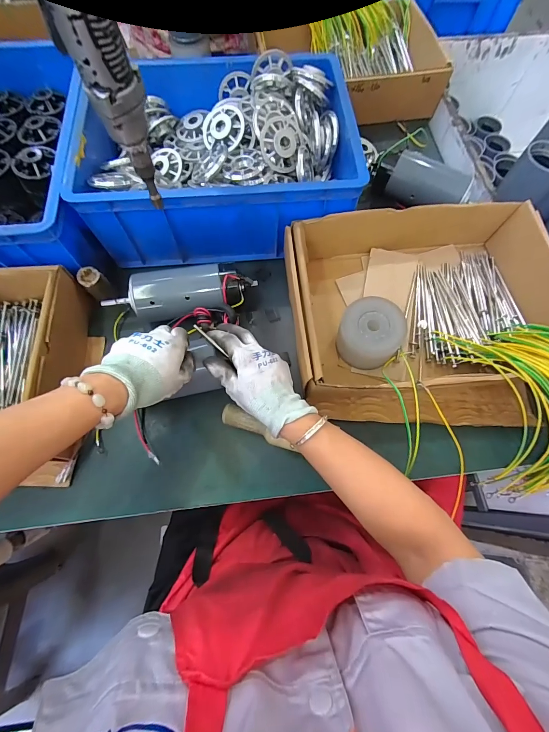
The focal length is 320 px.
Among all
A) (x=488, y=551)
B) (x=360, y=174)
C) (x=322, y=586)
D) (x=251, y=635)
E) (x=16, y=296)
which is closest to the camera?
(x=251, y=635)

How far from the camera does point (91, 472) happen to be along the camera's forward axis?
0.430 m

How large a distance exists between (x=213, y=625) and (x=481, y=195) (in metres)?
0.744

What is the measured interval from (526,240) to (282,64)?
481 mm

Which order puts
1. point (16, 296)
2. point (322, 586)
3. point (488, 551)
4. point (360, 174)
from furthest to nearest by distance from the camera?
point (488, 551)
point (16, 296)
point (360, 174)
point (322, 586)

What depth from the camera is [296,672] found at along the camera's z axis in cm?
21.6

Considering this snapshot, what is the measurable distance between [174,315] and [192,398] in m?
0.125

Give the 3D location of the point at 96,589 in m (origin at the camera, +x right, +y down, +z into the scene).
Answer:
(-0.559, 0.699, 0.997)

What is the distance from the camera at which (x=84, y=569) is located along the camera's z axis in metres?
1.007

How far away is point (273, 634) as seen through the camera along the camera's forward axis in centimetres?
23.1

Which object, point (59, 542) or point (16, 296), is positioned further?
point (59, 542)

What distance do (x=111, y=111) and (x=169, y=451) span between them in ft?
1.228

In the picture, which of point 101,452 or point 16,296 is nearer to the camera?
point 101,452

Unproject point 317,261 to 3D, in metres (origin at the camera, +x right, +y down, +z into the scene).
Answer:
(0.075, -0.181, 0.549)

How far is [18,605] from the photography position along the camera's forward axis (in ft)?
2.886

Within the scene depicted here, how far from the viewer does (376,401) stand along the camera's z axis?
1.554ft

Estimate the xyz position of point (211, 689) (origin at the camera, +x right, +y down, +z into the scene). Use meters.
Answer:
(-0.037, 0.191, 0.188)

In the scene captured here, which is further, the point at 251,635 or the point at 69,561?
the point at 69,561

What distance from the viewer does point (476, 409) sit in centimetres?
46.2

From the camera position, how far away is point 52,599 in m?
0.951

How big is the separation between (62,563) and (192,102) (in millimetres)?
1286

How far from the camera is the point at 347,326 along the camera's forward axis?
0.432 metres

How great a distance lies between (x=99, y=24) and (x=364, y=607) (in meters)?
0.454
